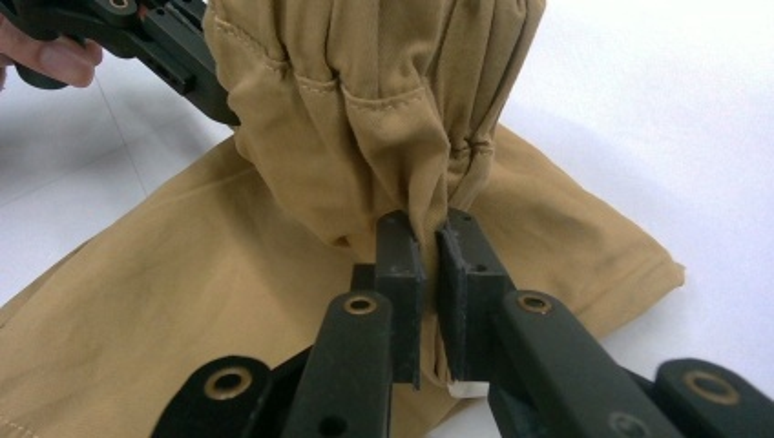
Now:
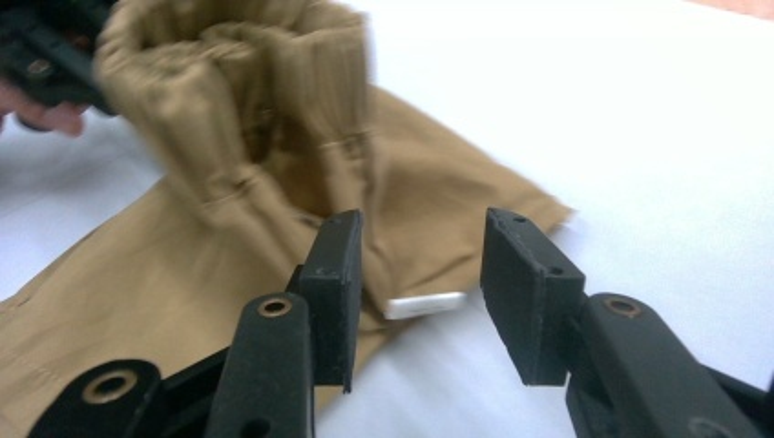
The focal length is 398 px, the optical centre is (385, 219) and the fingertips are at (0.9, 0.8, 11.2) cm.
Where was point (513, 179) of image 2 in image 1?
[620, 221]
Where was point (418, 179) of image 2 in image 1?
[494, 202]
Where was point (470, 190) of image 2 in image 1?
[560, 227]
